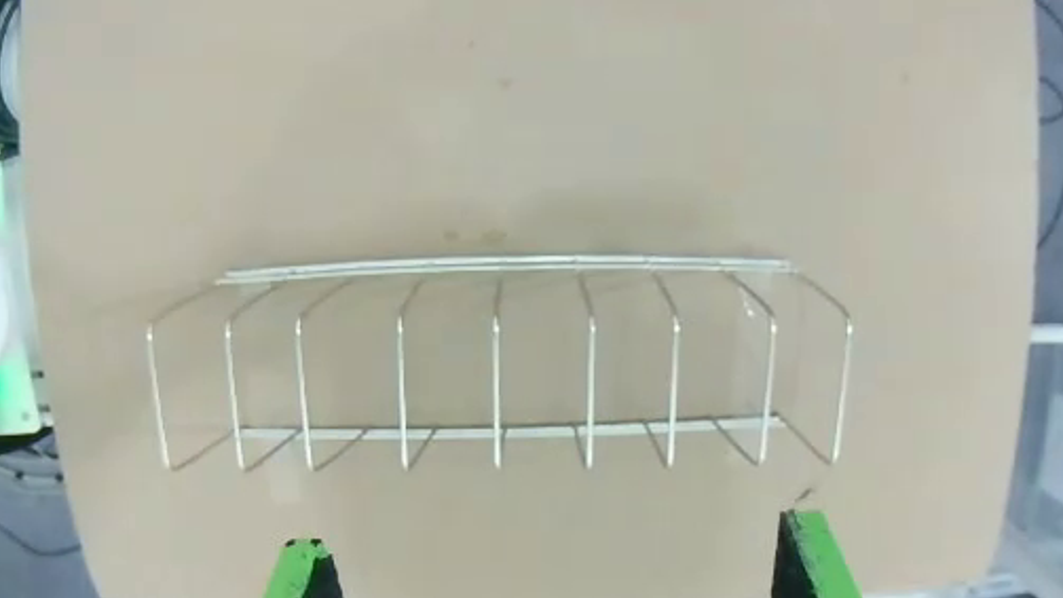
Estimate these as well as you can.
(1) Quick check: width of the rack seen at (554, 282), in cm?
Solution: 11.3 centimetres.
(2) For this image, determine the depth of the rack seen at (554, 282). Use cm.
Solution: 39.1 centimetres.
